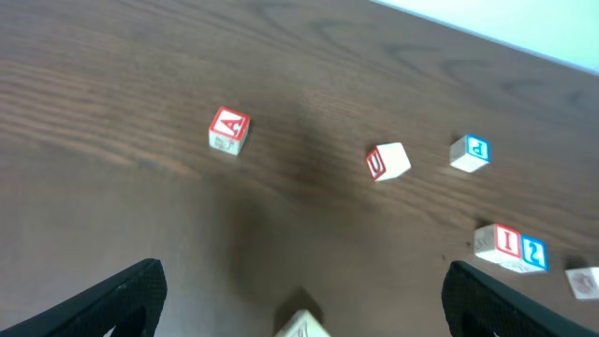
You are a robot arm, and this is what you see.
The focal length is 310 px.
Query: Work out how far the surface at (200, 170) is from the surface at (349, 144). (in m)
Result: Roughly 0.163 metres in a straight line.
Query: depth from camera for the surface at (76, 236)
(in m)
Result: Looks like 0.239 metres.
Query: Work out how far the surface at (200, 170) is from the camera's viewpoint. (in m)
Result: I'd estimate 0.287 metres.
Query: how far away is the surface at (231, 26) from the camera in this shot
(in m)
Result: Around 0.372 metres.
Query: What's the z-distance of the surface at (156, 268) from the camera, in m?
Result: Maybe 0.091 metres.
